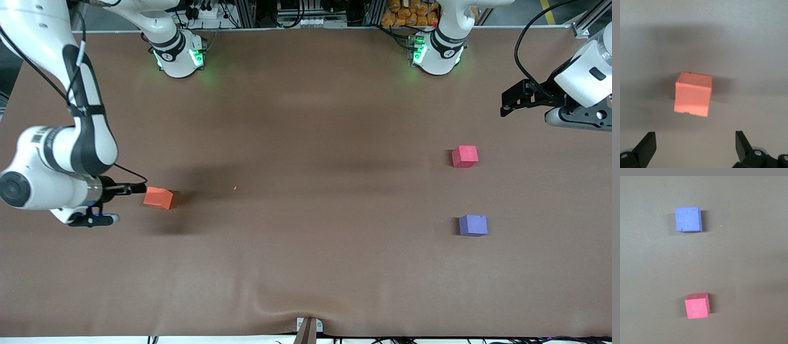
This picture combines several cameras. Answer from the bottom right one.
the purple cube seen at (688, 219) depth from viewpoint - 51.5 cm
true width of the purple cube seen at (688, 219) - 6.8 cm
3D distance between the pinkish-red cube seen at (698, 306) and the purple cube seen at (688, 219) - 23.9 cm
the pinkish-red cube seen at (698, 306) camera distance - 57.1 cm
